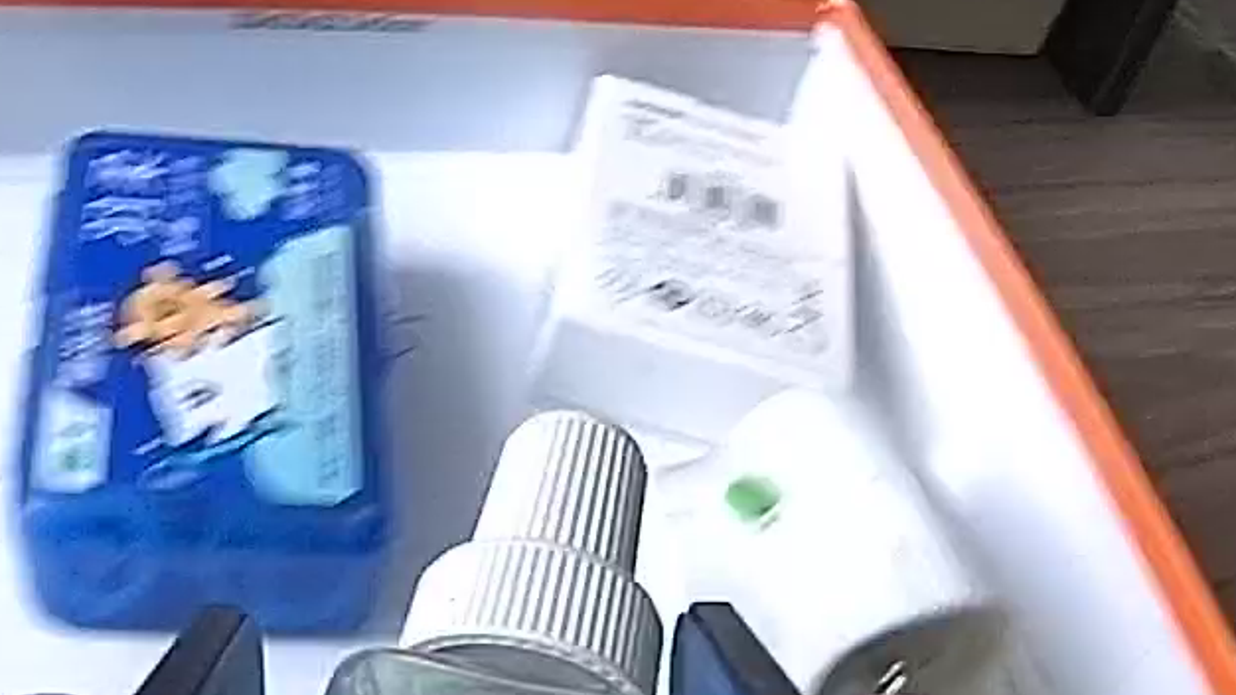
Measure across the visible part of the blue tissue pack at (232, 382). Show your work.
Actual size ≈ 5.6 cm
Edges: (29, 377), (384, 387)
Size in pixels = √((384 − 29)² + (387 − 377)²) = 355 px
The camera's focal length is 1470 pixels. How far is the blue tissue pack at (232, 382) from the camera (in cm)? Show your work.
Distance from the camera = focal length × actual size / size in pixels = 1470 × 5.6 / 355 = 23.2 cm
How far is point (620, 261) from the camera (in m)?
0.275
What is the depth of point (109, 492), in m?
0.211
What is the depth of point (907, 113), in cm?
29.6
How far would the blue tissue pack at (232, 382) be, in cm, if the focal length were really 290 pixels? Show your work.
Distance from the camera = focal length × actual size / size in pixels = 290 × 5.6 / 355 = 4.6 cm
